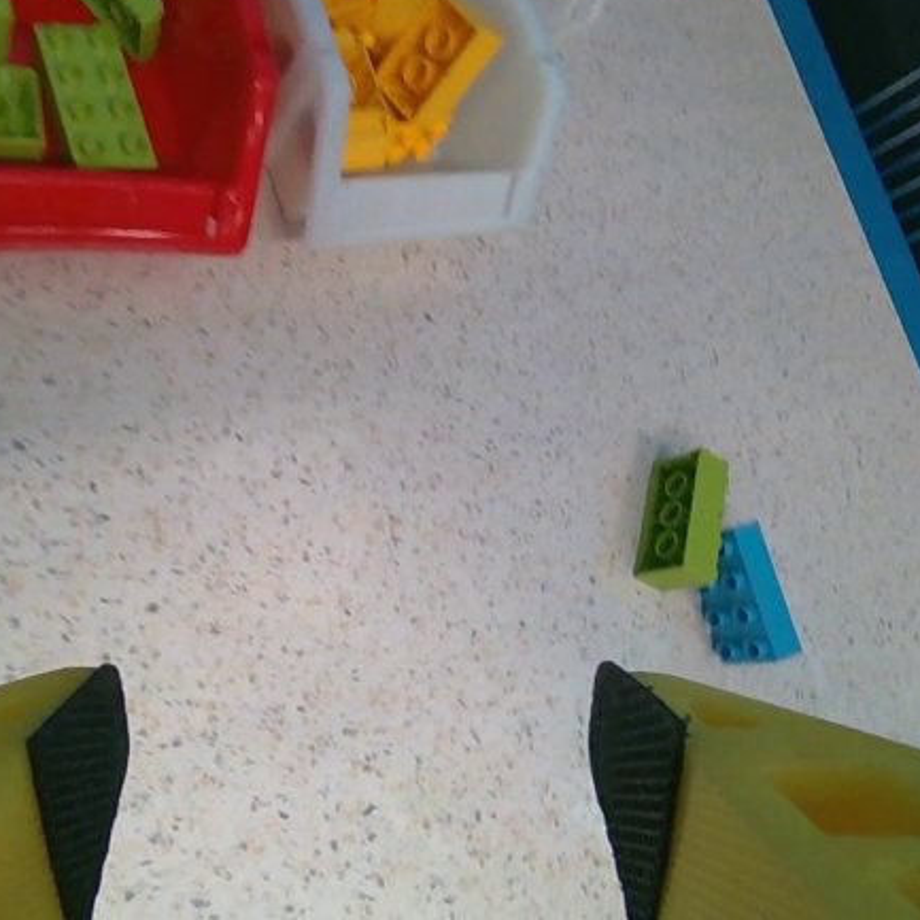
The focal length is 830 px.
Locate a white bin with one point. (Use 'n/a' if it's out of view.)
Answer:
(x=413, y=222)
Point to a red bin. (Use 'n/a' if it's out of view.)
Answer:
(x=71, y=230)
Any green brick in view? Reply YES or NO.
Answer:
YES
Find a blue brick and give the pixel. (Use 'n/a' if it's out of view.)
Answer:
(x=746, y=595)
